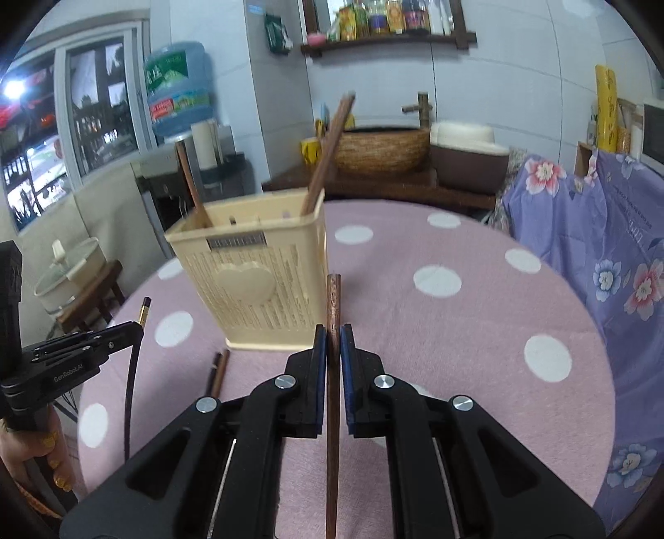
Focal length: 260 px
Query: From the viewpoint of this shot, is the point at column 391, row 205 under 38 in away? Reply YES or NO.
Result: YES.
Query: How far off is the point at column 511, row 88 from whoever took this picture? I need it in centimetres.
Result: 65.2 cm.
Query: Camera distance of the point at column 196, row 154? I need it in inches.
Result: 29.1 in.
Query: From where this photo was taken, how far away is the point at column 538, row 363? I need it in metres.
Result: 0.198 m.
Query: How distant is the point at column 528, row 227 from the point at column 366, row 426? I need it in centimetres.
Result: 69.7 cm.
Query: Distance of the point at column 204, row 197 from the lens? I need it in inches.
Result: 32.8 in.
